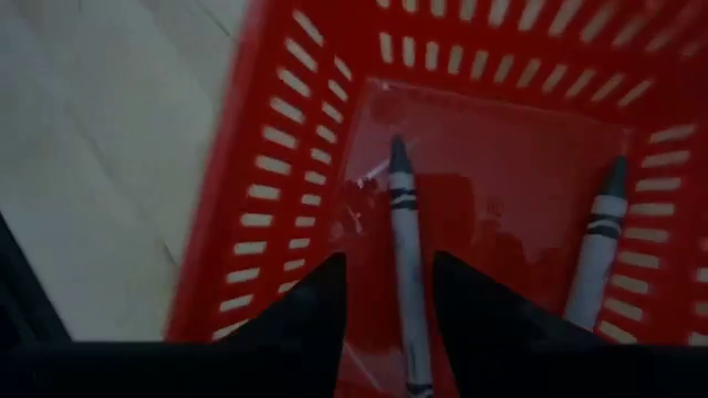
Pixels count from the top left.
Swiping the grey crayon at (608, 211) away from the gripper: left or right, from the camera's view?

Right.

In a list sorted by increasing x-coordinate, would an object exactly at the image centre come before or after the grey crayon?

Before.

